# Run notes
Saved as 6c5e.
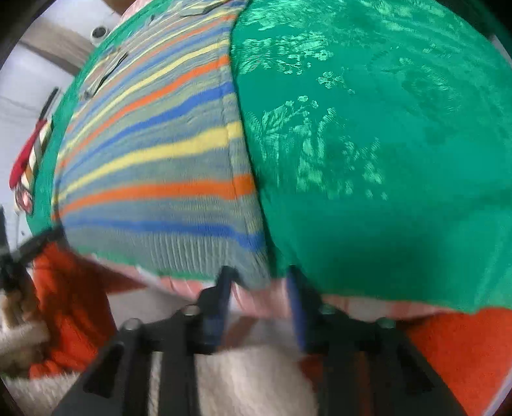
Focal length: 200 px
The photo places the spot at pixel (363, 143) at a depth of 8 centimeters.
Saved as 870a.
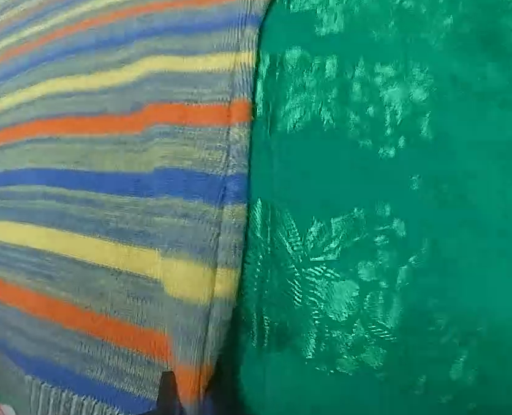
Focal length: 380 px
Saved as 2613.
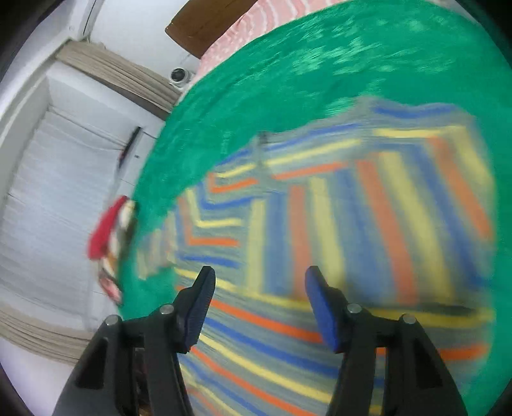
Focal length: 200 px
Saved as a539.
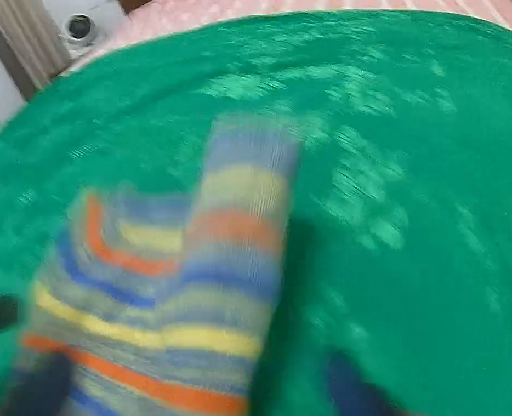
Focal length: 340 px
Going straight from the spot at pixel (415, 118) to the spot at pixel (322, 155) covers 12 centimeters.
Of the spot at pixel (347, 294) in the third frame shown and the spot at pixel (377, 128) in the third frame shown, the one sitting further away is the spot at pixel (377, 128) in the third frame shown.
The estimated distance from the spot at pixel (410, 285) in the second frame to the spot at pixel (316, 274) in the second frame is 3 centimeters.
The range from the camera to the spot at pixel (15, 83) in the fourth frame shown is 169 centimeters.
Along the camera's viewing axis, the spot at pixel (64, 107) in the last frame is 63 centimeters out.
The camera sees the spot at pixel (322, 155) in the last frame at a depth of 31 centimeters.
